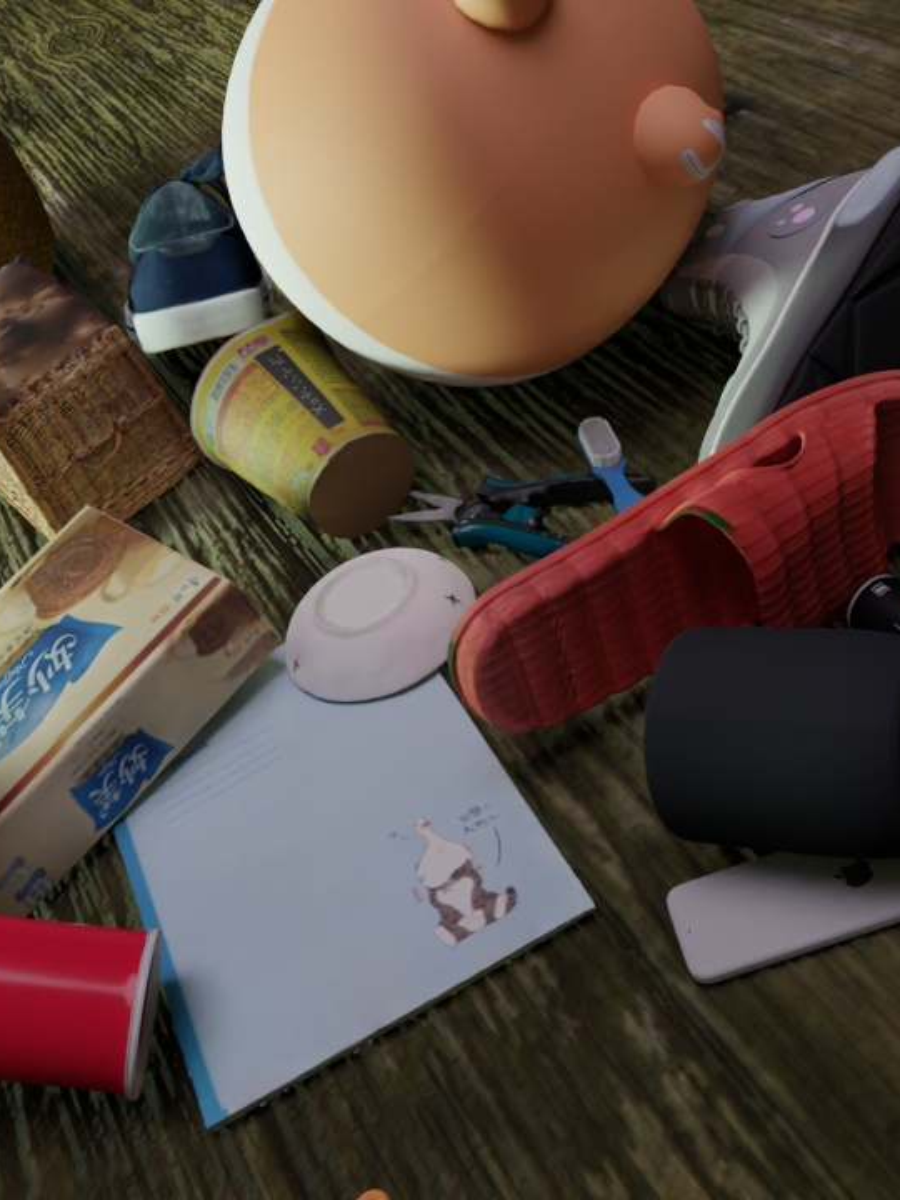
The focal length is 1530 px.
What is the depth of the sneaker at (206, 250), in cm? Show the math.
Edge pixels: (166, 182), (220, 339)
Physical span parallel to the image plane ≈ 10.8 cm
Span in pixels = √((220 - 166)² + (339 - 182)²) = 166 px
Distance = focal length · physical span / span in pixels = 1530 · 10.8 / 166 = 99.5 cm
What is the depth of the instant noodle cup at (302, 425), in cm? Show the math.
Edge pixels: (222, 344), (374, 530)
Physical span parallel to the image plane ≈ 13.7 cm
Span in pixels = √((374 - 222)² + (530 - 344)²) = 240 px
Distance = focal length · physical span / span in pixels = 1530 · 13.7 / 240 = 87.3 cm
